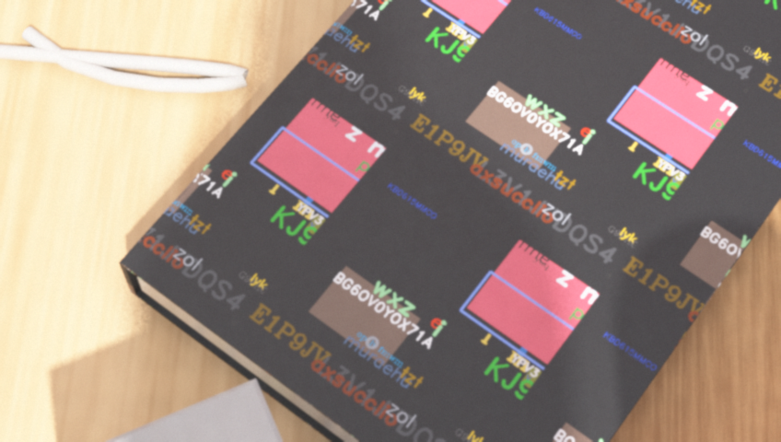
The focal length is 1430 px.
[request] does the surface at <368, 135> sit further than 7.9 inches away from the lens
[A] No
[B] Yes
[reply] B
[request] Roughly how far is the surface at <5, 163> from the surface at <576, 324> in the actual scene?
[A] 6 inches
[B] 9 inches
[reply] A
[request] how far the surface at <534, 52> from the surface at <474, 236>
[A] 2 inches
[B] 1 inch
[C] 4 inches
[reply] A
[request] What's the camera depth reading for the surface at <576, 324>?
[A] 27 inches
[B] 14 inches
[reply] B
